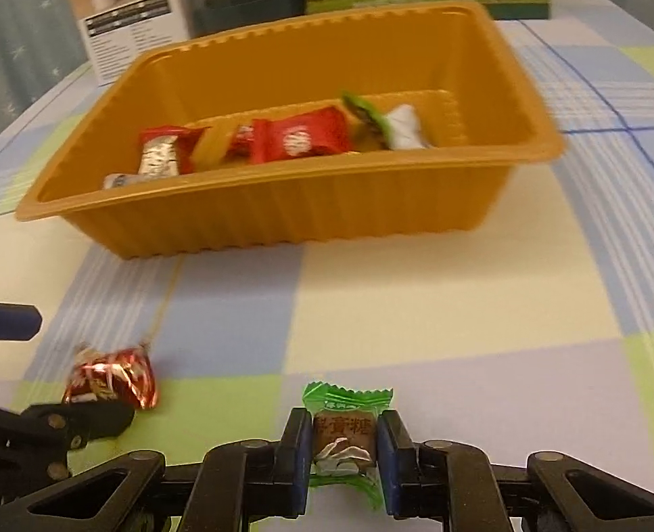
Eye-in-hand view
how far away is pixel (562,436) from the camera in this shot
Report lengths in millimeters. Roughly is fine. Tell me briefly.
I'd say 164 mm.
I wonder if pixel (189,223) is further away from the camera than pixel (337,17). Yes or no?
No.
Pixel (403,124) — depth, in millimeters? Roughly is fine. Tell me briefly.
Its depth is about 294 mm.
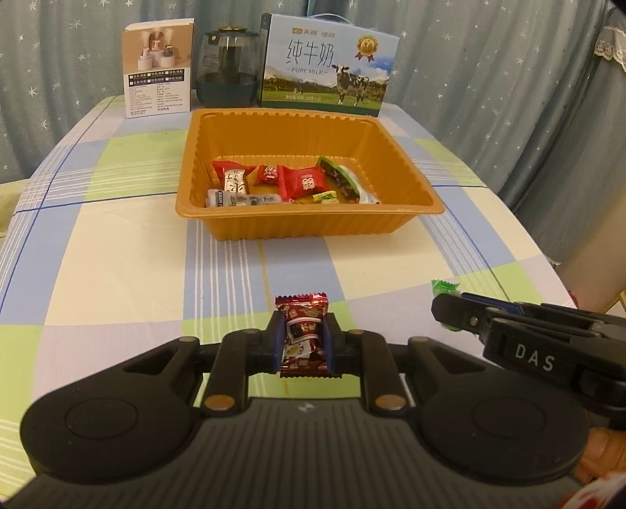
how far away is pixel (156,106) from the camera in this shot
Report lengths in millimeters. Roughly is fine. Tell me briefly.
I'd say 462 mm.
I wonder if pixel (533,130) is further away from the camera than pixel (94,291). Yes or no?
Yes.
Pixel (542,219) — depth, in millimeters? Roughly is fine. Tell me briefly.
Its depth is about 1004 mm.
